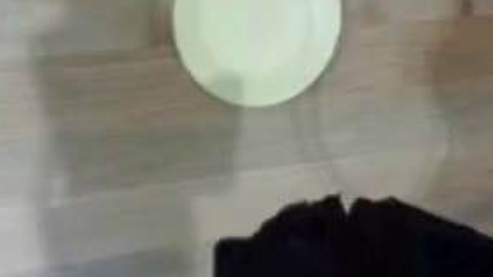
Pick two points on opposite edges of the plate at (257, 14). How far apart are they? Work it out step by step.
Actual span: about 11.6 cm
Edges: (172, 15), (341, 15)
Apparent span = 341 - 172 = 169 px
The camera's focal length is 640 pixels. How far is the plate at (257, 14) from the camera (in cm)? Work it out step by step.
Depth = focal length * actual span / apparent span = 640 * 11.6 / 169 = 43.9 cm
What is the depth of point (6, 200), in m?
0.411
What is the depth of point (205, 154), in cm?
43.8
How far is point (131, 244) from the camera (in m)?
0.438
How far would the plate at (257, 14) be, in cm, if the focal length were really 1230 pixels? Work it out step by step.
Depth = focal length * actual span / apparent span = 1230 * 11.6 / 169 = 84.4 cm
